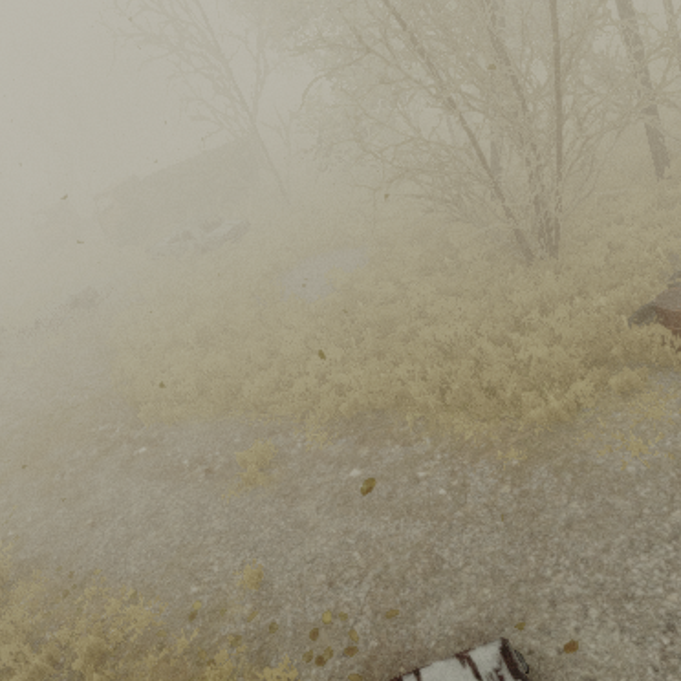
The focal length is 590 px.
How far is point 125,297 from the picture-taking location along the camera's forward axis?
832 inches

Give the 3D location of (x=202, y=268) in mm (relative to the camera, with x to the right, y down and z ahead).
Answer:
(-4742, -2459, 19487)

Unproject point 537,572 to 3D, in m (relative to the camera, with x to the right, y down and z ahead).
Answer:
(2.05, 2.45, 6.44)

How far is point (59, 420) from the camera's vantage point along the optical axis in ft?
46.5

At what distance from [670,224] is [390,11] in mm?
6632

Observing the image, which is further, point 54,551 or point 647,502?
point 54,551

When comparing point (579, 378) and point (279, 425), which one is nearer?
point (579, 378)

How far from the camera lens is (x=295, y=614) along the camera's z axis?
7.14m

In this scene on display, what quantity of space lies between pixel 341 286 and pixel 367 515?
7.19 metres

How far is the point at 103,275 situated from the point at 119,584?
1928 cm

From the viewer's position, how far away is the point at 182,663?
7067mm

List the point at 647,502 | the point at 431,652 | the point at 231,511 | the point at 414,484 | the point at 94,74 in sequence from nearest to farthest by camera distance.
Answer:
1. the point at 431,652
2. the point at 647,502
3. the point at 414,484
4. the point at 231,511
5. the point at 94,74

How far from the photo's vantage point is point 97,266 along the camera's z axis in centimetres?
2620

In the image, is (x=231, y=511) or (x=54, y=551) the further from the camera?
(x=54, y=551)

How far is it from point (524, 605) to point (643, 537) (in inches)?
55.8

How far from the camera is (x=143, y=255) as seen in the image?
23507 millimetres

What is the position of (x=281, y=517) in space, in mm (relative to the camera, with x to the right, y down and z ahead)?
(-908, 2595, 8632)

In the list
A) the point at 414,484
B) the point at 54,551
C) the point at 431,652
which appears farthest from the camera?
the point at 54,551

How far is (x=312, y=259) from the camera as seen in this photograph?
17438 millimetres

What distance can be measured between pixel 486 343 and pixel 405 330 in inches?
78.7

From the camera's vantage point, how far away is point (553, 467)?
7.63 meters

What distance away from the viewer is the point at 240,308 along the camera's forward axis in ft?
49.5
